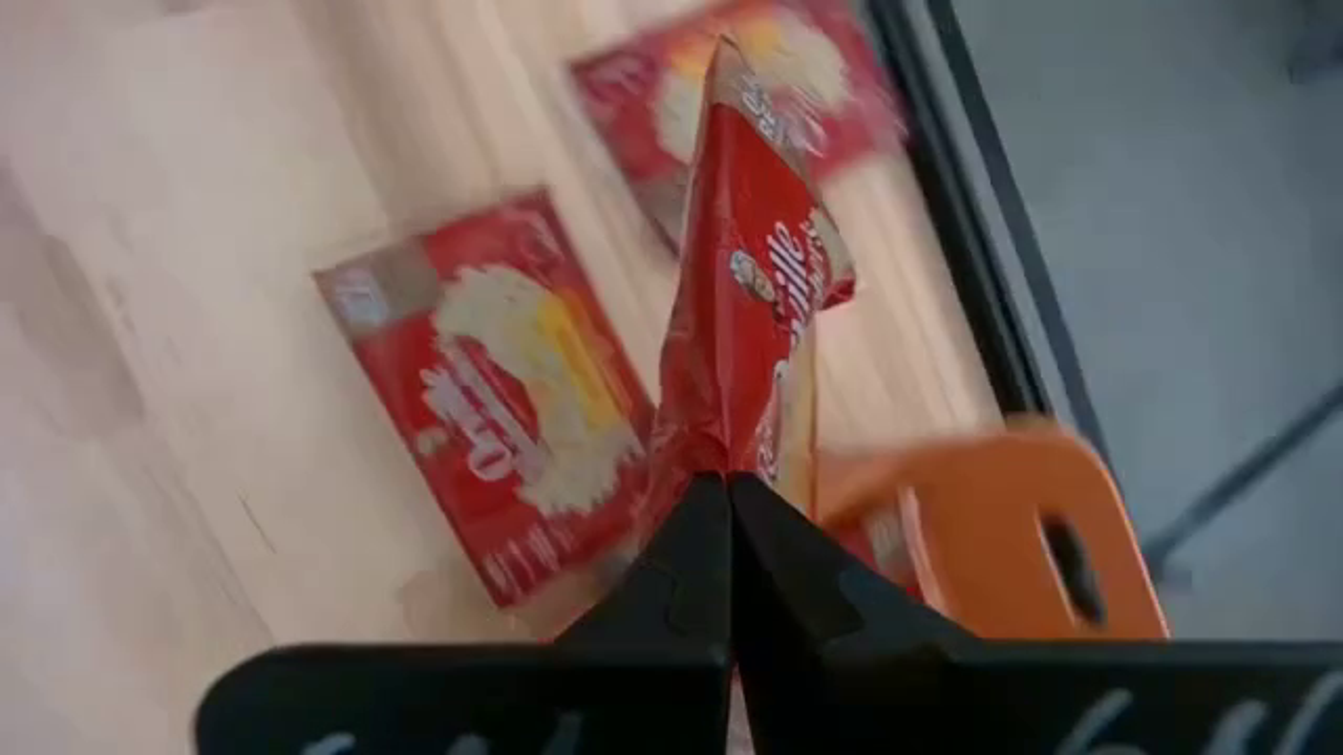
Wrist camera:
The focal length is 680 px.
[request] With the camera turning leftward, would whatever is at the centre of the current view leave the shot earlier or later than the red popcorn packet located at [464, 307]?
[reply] Earlier.
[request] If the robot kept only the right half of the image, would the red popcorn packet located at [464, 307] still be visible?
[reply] No.
